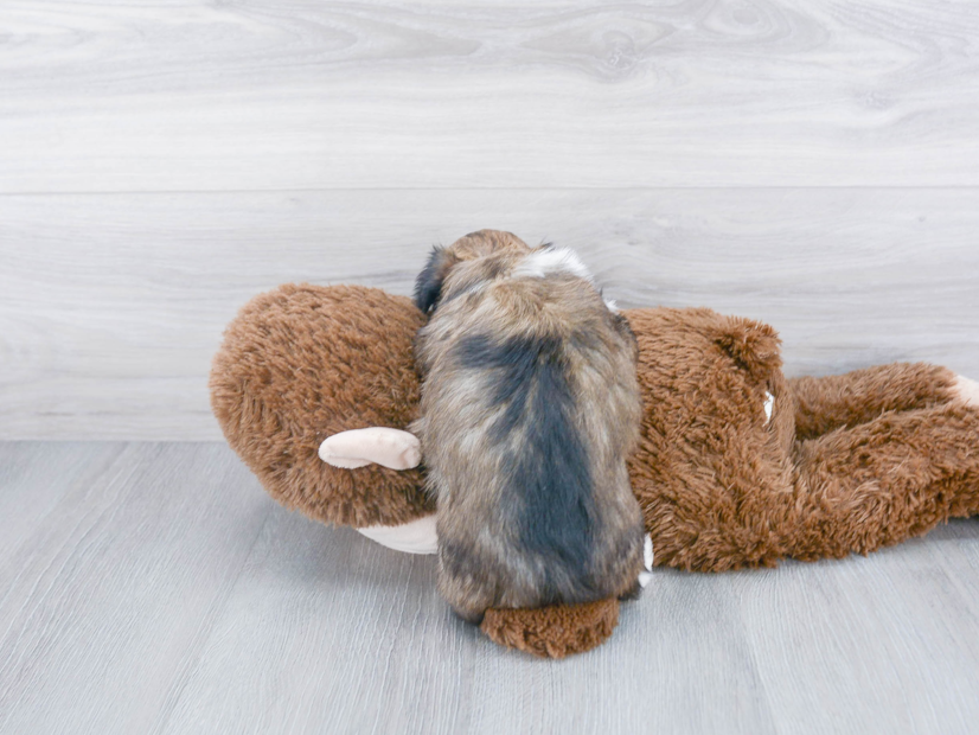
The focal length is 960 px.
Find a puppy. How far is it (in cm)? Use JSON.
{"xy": [526, 427], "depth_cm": 60.1}
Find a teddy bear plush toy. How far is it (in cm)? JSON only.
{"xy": [686, 462], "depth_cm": 71.5}
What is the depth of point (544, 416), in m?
0.60
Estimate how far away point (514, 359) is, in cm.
60.7
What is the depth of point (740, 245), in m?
0.83
